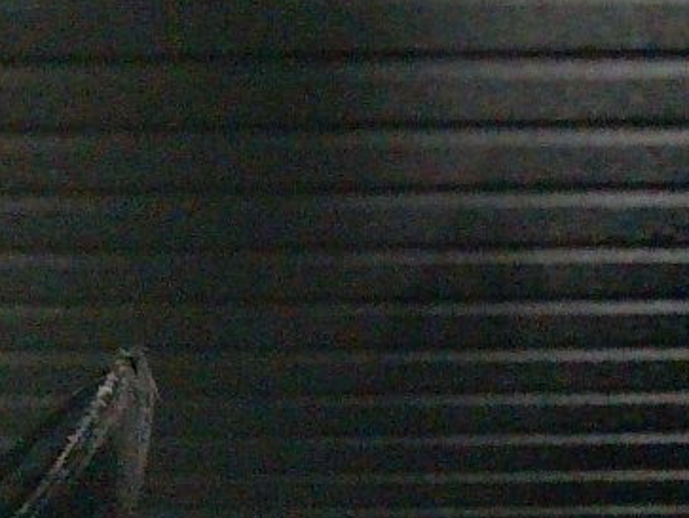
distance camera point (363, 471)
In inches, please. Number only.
12.7
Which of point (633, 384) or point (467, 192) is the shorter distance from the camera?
point (467, 192)
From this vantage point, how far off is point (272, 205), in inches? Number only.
9.9
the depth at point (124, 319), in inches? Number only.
11.0
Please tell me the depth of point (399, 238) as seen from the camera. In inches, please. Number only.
10.1
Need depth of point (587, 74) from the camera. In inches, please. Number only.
8.8
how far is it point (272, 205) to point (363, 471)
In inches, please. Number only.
5.1
